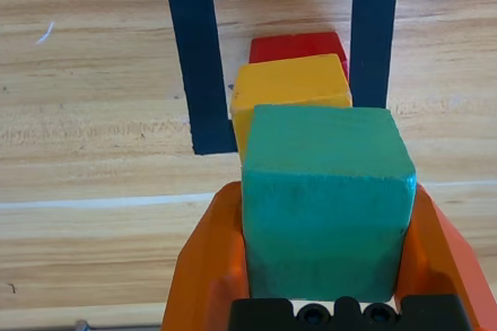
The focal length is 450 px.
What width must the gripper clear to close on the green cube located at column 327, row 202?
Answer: 4 centimetres
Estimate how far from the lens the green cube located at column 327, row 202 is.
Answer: 11 centimetres
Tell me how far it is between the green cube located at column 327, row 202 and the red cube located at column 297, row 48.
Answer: 10 centimetres
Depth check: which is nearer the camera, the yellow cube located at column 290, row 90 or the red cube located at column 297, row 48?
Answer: the yellow cube
